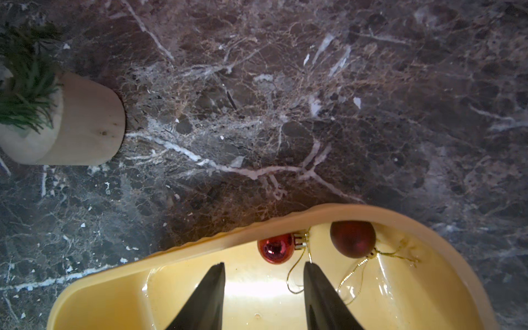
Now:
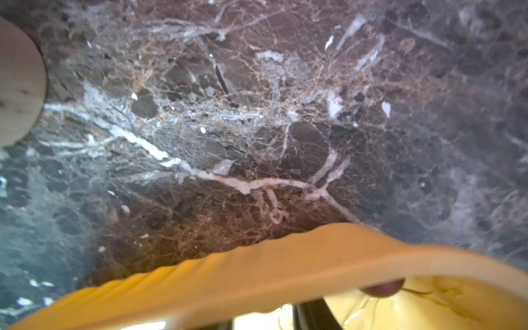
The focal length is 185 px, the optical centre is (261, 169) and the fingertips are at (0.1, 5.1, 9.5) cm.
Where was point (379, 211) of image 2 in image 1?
[359, 184]
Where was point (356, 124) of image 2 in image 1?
[333, 117]
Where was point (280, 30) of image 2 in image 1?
[269, 57]
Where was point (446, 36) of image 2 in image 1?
[404, 35]
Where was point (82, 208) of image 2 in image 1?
[152, 198]
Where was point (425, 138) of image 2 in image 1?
[394, 121]
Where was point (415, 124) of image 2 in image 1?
[384, 111]
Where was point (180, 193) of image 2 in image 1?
[210, 182]
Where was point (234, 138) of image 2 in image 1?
[243, 140]
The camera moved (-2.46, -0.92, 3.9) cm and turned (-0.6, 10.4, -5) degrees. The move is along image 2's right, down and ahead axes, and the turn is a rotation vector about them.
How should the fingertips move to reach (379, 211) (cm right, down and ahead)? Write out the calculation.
Match in image 1: (359, 184)
Lens distortion: small
Corrected for the turn = (359, 184) rotated by (0.6, -10.4, 5) degrees = (318, 187)
Disparity in x = 318 − 379 = -61 px
Pixels from centre = 318 − 261 = 57 px
Depth = (focal length × move right − pixels from centre × move ahead) / disparity = (185 × (-2.46) − 57 × 3.9) / (-61) = (-455.1 − 222.3) / (-61) = -677.4 / (-61) = 11.1 cm
Right of the camera ≈ 7.1 cm
Down from the camera ≈ 2.3 cm
From the fingertips = (right, down, depth) − fingertips = (7.1, 2.3, 11.1) − (0.1, 5.1, 9.5) = (7.0, -2.8, 1.6) cm
Between the fingers? no
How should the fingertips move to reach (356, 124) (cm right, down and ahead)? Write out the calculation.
Match in image 1: (333, 117)
Lens distortion: small
Corrected for the turn = (333, 117) rotated by (0.6, -10.4, 5) degrees = (301, 122)
Disparity in x = 301 − 356 = -55 px
Pixels from centre = 301 − 261 = 40 px
Depth = (focal length × move right − pixels from centre × move ahead) / disparity = (185 × (-2.46) − 40 × 3.9) / (-55) = (-455.1 − 156) / (-55) = -611.1 / (-55) = 11.1 cm
Right of the camera ≈ 5.7 cm
Down from the camera ≈ -2.5 cm
From the fingertips = (right, down, depth) − fingertips = (5.7, -2.5, 11.1) − (0.1, 5.1, 9.5) = (5.6, -7.6, 1.6) cm
Between the fingers? no
